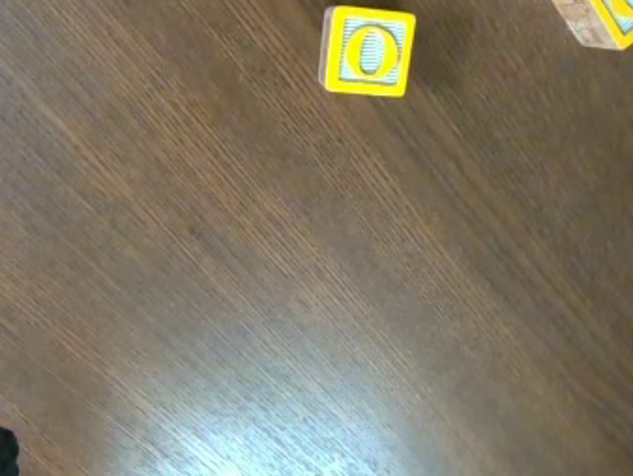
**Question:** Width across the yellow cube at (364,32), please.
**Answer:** In reality, the yellow cube at (364,32) is 32 millimeters wide.

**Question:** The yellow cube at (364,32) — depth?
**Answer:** The z-distance from the camera to the yellow cube at (364,32) is 218 millimeters.

